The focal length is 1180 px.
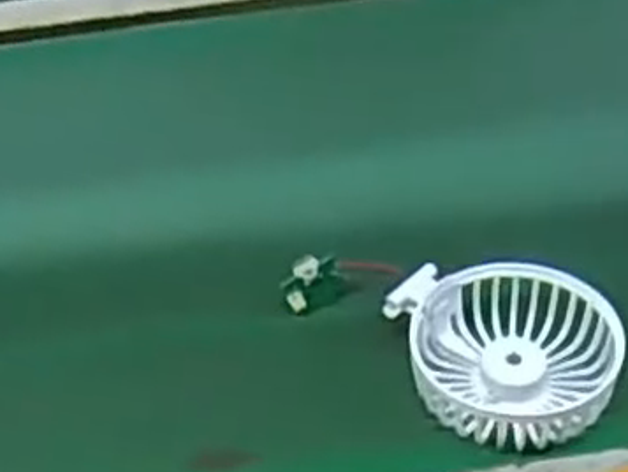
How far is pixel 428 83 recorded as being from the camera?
2.647 feet

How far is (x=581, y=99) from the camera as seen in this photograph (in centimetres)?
78.6

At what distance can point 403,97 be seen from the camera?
32.14 inches

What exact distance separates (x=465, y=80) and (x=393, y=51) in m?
0.053

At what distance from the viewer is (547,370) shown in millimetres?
500

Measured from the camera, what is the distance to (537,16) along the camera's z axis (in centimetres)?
77.6

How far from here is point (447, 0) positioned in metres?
0.783

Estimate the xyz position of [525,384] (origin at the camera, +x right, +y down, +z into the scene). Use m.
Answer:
(0.090, 0.063, 0.498)

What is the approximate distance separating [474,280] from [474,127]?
0.299 m

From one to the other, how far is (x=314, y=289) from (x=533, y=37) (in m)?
0.313

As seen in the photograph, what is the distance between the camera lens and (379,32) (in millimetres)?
804

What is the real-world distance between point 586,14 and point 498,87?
2.87 inches

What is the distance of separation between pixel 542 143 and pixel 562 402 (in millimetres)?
344

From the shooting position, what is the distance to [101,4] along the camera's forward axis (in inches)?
29.81

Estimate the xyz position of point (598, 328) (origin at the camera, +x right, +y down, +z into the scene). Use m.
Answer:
(0.122, 0.040, 0.503)

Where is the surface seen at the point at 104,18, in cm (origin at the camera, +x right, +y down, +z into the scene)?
(-13.4, -13.9, 76.0)

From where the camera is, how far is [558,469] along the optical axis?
469 millimetres

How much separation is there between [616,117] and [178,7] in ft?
0.970
